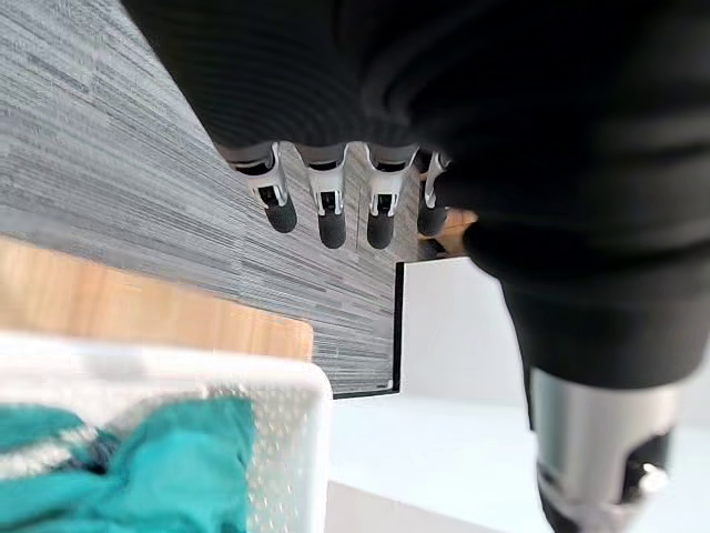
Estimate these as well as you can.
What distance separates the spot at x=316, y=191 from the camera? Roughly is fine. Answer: 17 centimeters
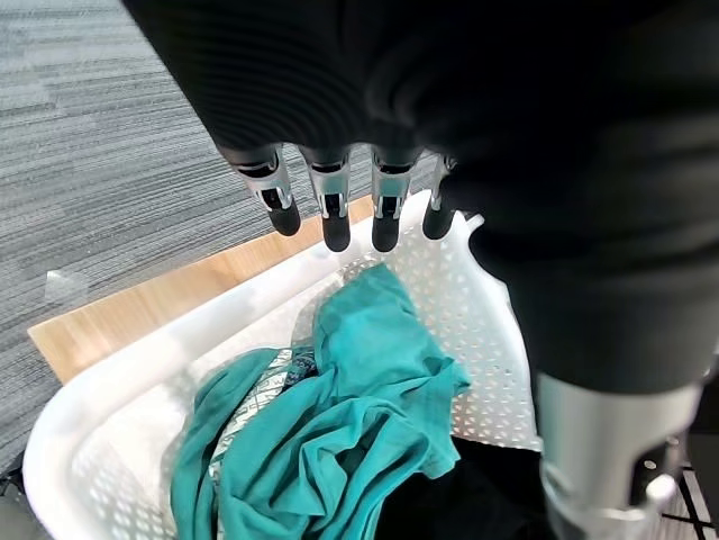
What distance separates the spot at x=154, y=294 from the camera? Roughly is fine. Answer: 25 centimeters
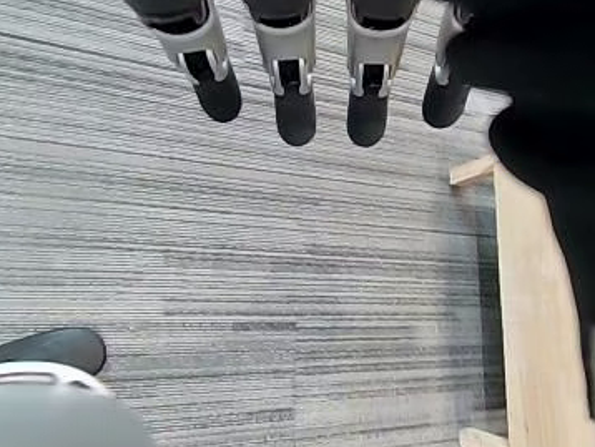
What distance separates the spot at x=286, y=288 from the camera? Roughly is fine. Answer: 61 centimeters
